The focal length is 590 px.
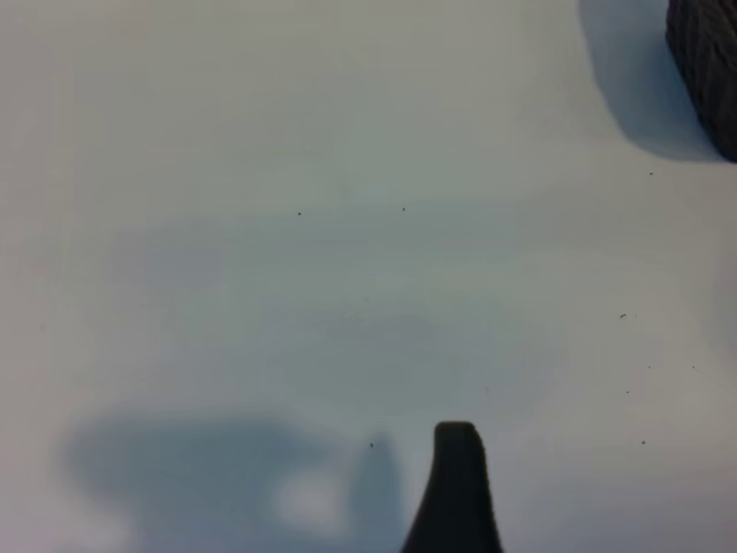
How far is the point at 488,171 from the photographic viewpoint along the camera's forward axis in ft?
0.799

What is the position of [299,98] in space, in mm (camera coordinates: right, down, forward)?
(-34, -73, 269)

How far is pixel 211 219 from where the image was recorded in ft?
0.783

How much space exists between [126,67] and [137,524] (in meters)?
0.205

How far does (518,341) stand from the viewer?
0.207 metres

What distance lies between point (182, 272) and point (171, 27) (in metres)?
0.143

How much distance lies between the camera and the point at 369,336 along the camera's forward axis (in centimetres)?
21.1

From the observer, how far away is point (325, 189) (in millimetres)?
243

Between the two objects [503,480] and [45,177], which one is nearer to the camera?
[503,480]

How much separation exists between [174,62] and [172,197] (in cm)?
8.0

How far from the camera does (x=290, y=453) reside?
192 mm

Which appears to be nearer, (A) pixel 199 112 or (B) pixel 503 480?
(B) pixel 503 480

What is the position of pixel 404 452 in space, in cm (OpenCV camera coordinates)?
(0.9, 6.1, 19.1)

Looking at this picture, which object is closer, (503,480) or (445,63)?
(503,480)

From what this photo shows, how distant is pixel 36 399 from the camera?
8.09 inches

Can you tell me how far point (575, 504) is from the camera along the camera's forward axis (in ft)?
0.593

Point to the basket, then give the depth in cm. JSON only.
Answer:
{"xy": [705, 58], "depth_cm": 23.3}

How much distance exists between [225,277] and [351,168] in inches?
2.69
